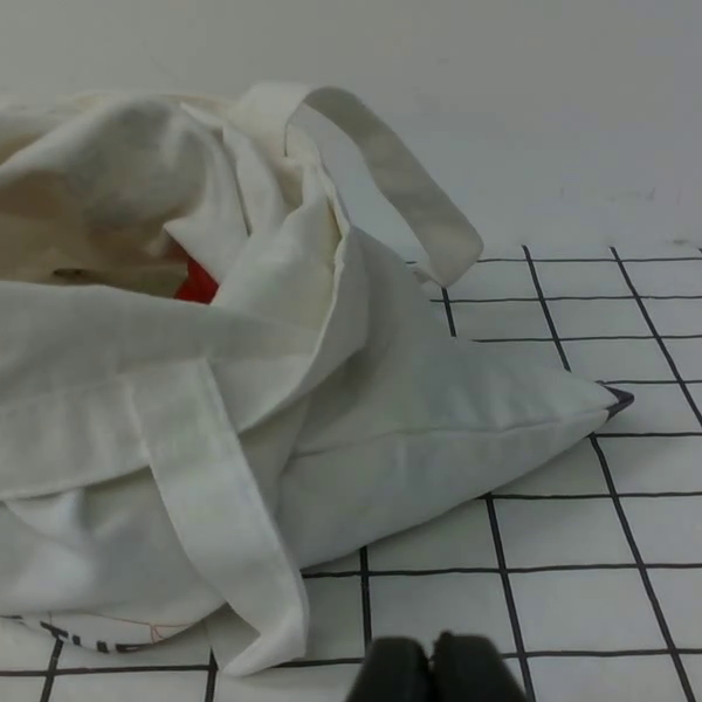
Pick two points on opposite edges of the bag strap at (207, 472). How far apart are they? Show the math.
Actual span ~ 9.5 cm
Edge pixels: (168, 364), (277, 664)
Apparent span = sqrt((277 - 168)**2 + (664 - 364)**2) = 319 px
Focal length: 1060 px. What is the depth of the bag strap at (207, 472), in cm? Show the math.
Distance = focal length * actual span / apparent span = 1060 * 9.5 / 319 = 31.6 cm
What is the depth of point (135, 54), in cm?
48.4
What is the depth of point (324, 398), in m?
0.33
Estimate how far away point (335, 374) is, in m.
0.33
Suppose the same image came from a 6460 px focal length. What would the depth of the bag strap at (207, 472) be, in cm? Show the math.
Distance = focal length * actual span / apparent span = 6460 * 9.5 / 319 = 192.4 cm
